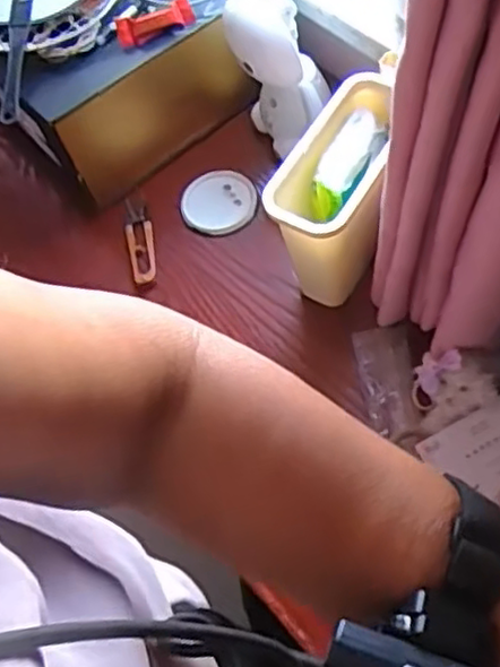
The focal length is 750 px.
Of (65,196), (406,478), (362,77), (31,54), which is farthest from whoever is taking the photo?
(65,196)

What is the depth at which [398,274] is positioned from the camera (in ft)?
1.766

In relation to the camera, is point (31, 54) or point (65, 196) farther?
point (65, 196)

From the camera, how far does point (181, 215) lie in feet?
2.325

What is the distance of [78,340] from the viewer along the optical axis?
272mm

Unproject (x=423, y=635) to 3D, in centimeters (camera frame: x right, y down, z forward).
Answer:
(6.3, 10.8, 28.0)

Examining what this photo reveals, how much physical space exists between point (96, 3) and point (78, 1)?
19mm

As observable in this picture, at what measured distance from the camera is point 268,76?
2.061 ft

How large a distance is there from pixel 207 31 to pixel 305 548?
1.660 feet

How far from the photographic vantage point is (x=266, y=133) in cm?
73.7

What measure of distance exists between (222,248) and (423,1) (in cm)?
38.3

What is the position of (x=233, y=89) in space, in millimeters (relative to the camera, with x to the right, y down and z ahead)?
(-17, -242, 730)

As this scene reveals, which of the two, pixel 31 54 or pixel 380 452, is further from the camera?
pixel 31 54

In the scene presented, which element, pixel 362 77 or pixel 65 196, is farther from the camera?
pixel 65 196

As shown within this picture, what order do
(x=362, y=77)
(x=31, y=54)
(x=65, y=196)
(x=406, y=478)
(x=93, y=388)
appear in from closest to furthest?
(x=93, y=388)
(x=406, y=478)
(x=362, y=77)
(x=31, y=54)
(x=65, y=196)

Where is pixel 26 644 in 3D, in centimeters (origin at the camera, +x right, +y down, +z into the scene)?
(-5.6, 7.9, 21.4)

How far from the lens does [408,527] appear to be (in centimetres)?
29.6

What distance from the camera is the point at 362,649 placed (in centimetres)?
27.8

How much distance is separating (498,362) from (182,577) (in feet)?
0.917

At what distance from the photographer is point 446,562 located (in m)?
0.295

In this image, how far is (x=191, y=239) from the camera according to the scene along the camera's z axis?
702mm

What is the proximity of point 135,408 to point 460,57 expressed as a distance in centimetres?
23.1

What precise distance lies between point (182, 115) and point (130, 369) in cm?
53.1
